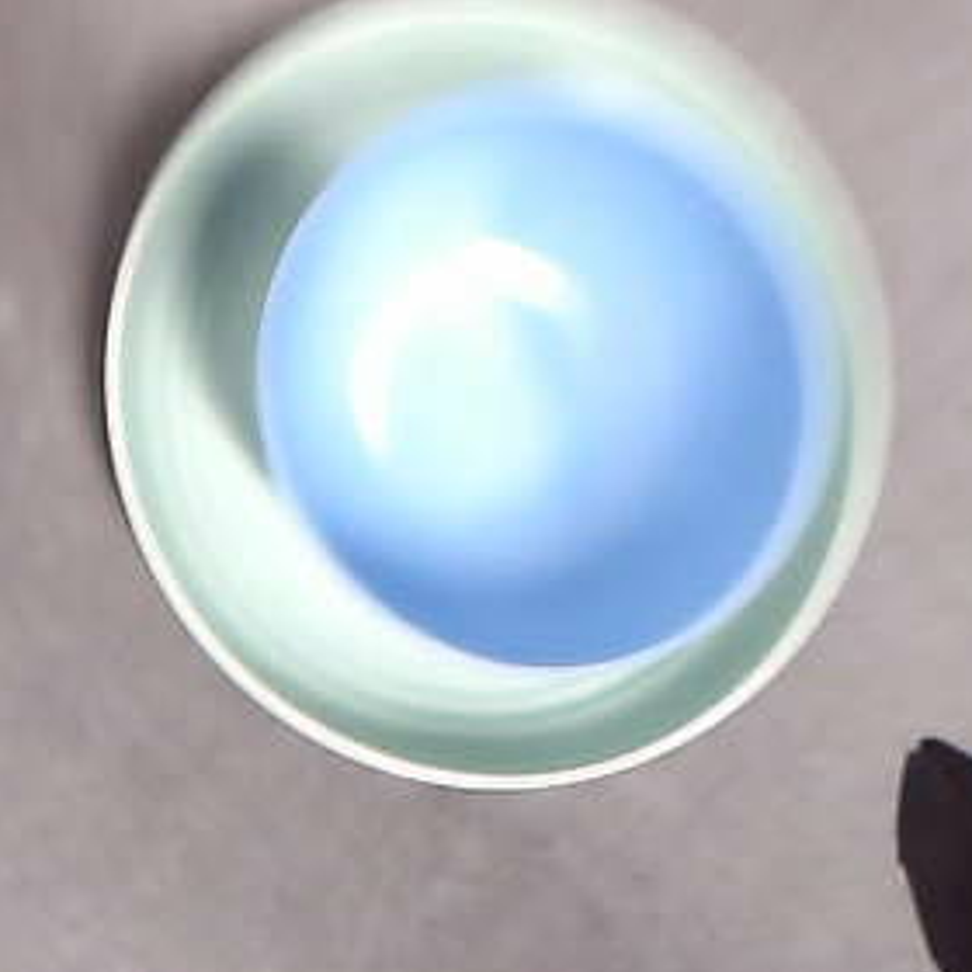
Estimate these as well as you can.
width check, the blue bowl seen at column 557, row 394 vs 0.3 m: is it wider
No
Distance of the blue bowl seen at column 557, row 394 from the lens? No need to be exact.
Approx. 0.42 m
Report the depth value at the green plate seen at column 324, row 657. No need to be exact.
Approx. 0.40 m
